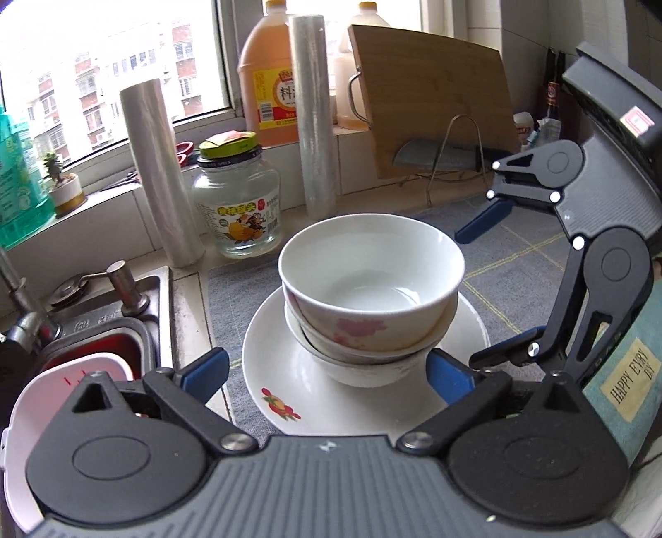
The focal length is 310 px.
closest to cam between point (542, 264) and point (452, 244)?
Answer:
Point (452, 244).
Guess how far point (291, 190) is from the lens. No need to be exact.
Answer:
477 mm.
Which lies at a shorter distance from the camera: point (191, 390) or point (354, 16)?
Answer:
Point (191, 390).
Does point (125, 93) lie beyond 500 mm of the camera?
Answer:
Nope.
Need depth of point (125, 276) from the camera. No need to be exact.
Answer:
313 mm.
